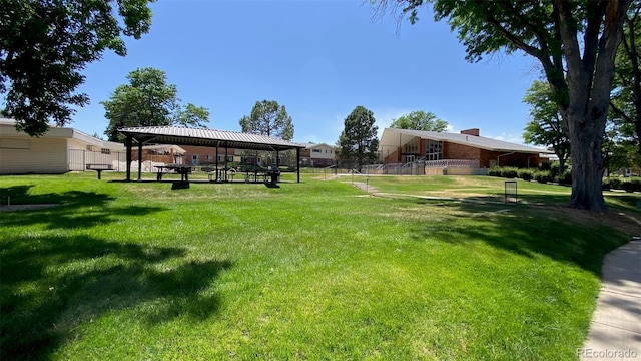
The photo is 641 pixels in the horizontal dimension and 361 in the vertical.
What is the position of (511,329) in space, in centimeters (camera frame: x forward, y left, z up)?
(313, -188, -147)

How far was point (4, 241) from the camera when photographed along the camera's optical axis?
4613 millimetres

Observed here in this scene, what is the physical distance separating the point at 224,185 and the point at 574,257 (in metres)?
14.1

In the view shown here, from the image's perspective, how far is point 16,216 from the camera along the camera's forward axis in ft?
21.8

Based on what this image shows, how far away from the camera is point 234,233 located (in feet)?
19.1

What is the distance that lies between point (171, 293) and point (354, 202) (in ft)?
28.1

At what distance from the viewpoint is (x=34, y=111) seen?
38.9 feet

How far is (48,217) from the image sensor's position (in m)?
6.64

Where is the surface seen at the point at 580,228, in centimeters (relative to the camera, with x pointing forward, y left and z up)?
(830, -681, -125)

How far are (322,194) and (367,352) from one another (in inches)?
505

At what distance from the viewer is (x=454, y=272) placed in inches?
167

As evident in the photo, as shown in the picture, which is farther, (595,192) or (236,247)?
(595,192)

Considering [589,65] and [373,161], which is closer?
[589,65]

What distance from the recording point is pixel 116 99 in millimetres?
44938

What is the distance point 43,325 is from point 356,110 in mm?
53820

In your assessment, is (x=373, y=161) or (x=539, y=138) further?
(x=373, y=161)

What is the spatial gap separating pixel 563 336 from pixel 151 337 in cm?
380

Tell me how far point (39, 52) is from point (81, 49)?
117cm

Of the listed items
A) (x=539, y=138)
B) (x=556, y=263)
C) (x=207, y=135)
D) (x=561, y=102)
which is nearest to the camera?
(x=556, y=263)

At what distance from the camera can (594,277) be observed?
16.4ft

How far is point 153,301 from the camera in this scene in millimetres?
3023

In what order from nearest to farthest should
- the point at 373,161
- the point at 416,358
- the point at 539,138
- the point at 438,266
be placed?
the point at 416,358 < the point at 438,266 < the point at 539,138 < the point at 373,161

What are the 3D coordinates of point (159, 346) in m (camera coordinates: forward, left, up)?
(2.44, 1.24, -1.28)
